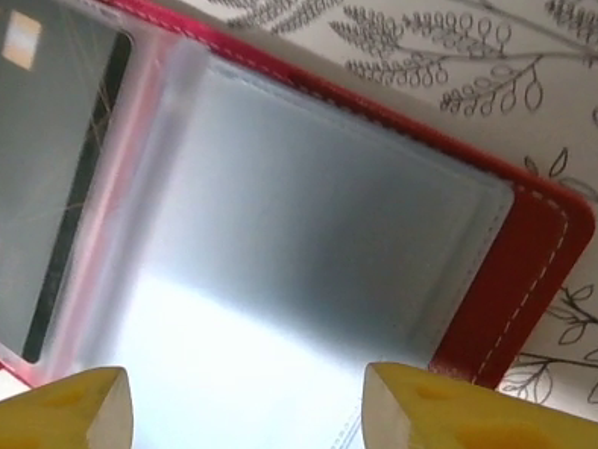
Input: Cropping steadily from the right border, which object starts losing pixels first: the black credit card seen at column 17, row 87 or the red wallet?
Output: the red wallet
Input: Sweeping across the picture rightward, which of the red wallet or the black credit card seen at column 17, row 87 gets touched first?
Output: the black credit card
